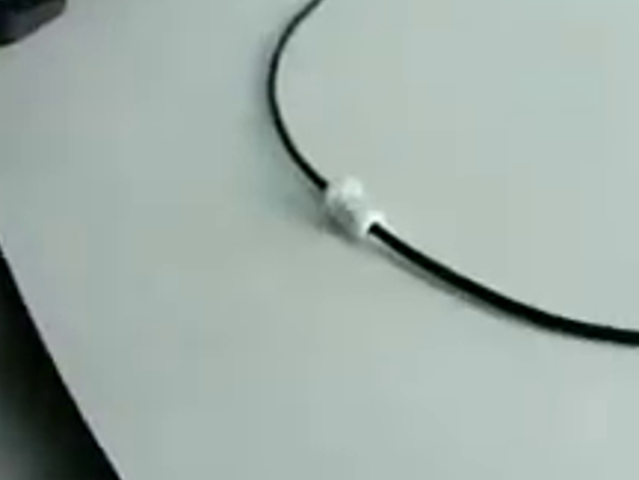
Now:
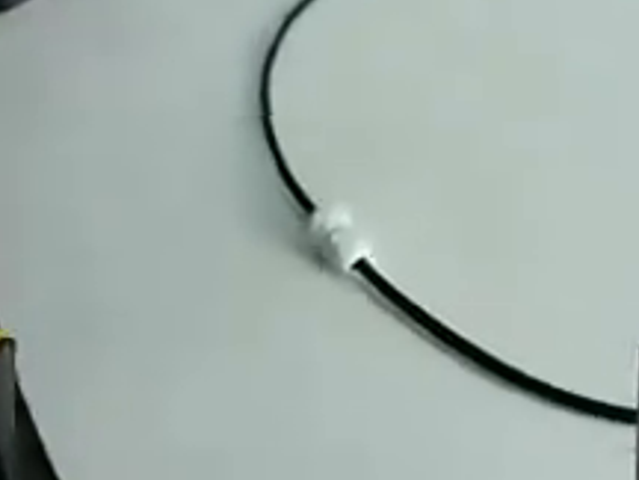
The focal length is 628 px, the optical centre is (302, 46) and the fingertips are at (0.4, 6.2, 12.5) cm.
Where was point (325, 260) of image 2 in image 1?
[341, 228]
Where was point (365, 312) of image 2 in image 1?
[383, 272]
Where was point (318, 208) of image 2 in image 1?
[330, 185]
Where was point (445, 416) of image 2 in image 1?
[464, 357]
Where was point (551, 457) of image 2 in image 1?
[570, 390]
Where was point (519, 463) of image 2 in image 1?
[537, 395]
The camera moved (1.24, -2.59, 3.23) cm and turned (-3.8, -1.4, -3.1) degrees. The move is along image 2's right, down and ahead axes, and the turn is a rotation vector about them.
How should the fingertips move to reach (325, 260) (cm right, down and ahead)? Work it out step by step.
Same point in image 1: (341, 228)
Lens distortion: small
Without the rotation = (341, 228) rotated by (3.8, 1.4, 3.1) degrees = (347, 186)
Shift in y = 186 - 260 = -74 px
Pixels from centre = 186 - 46 = 140 px
Depth = (focal length * move down - pixels from centre * move ahead) / shift = (628 * (-2.59) - 140 * 3.23) / (-74) = (-1626.52 - 452.2) / (-74) = -2078.72 / (-74) = 28.1 cm
Right of the camera ~ 1.0 cm
Down from the camera ~ 10.0 cm
From the fingertips = (right, down, depth) - fingertips = (1.0, 10.0, 28.1) - (0.4, 6.2, 12.5) = (0.6, 3.8, 15.6) cm
Between the fingers? no
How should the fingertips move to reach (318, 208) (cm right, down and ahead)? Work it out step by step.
Same point in image 1: (330, 185)
Lens distortion: small
Without the rotation = (330, 185) rotated by (3.8, 1.4, 3.1) degrees = (339, 144)
Shift in y = 144 - 208 = -64 px
Pixels from centre = 144 - 46 = 98 px
Depth = (focal length * move down - pixels from centre * move ahead) / shift = (628 * (-2.59) - 98 * 3.23) / (-64) = (-1626.52 - 316.54) / (-64) = -1943.06 / (-64) = 30.4 cm
Right of the camera ~ 0.8 cm
Down from the camera ~ 8.1 cm
From the fingertips = (right, down, depth) - fingertips = (0.8, 8.1, 30.4) - (0.4, 6.2, 12.5) = (0.4, 1.9, 17.9) cm
Between the fingers? no
